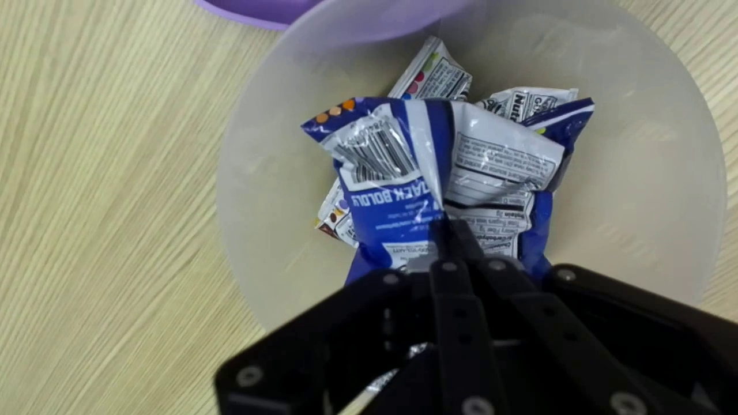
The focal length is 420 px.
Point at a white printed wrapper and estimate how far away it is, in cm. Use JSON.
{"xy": [519, 102], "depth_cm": 20.1}
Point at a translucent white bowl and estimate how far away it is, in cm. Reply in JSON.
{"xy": [670, 191], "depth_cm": 16.8}
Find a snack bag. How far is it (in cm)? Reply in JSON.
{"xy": [434, 78], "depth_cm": 21.2}
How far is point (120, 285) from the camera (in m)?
0.34
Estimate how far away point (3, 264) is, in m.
0.35
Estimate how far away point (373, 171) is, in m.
0.18
